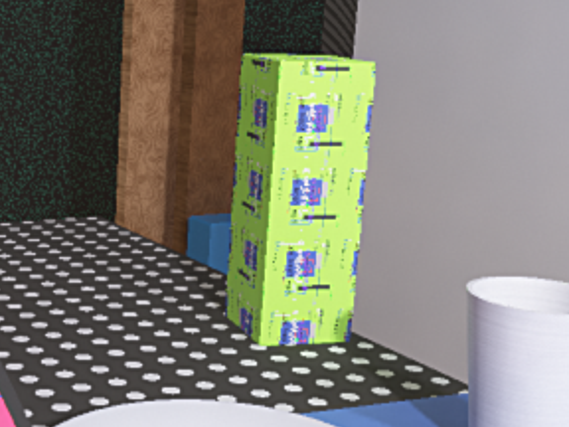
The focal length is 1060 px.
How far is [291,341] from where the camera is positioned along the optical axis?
0.774 meters

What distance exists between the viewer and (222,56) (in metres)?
2.055

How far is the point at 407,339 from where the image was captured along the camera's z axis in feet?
4.206

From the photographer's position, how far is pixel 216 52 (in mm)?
2045

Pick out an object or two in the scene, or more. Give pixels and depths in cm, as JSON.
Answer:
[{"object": "box", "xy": [299, 196], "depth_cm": 75.3}, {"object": "cup", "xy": [532, 370], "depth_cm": 56.7}]

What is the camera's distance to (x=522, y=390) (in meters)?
0.572

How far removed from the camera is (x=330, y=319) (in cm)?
78.3
